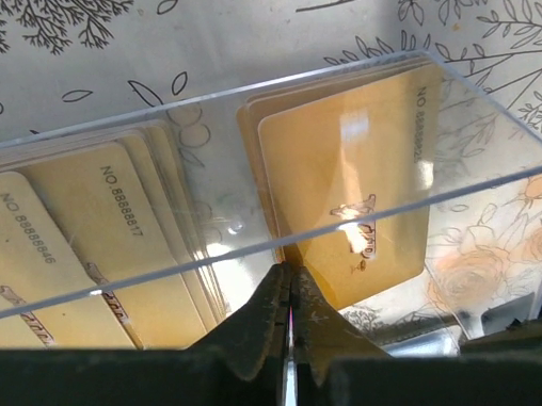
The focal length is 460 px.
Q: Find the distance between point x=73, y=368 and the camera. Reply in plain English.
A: Point x=73, y=368 appears at a camera distance of 3.4 centimetres.
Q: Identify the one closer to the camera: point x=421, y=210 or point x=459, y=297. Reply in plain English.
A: Of point x=421, y=210 and point x=459, y=297, the camera is closer to point x=421, y=210.
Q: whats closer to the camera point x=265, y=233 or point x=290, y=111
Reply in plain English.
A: Comparing point x=265, y=233 with point x=290, y=111, the nearer to the camera is point x=290, y=111.
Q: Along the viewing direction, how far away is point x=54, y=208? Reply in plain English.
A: The camera depth at point x=54, y=208 is 12.6 centimetres.
